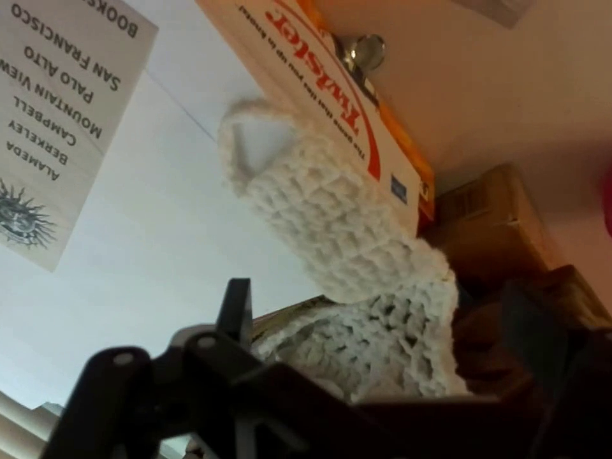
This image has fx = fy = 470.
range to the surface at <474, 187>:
0.281 m.
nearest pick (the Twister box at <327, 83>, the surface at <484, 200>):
The Twister box at <327, 83>.
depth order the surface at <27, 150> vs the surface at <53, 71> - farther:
The surface at <27, 150>.
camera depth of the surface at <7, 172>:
0.199 m.
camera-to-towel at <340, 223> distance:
0.179 m.
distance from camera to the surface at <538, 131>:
0.263 m.
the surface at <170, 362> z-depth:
0.114 m.
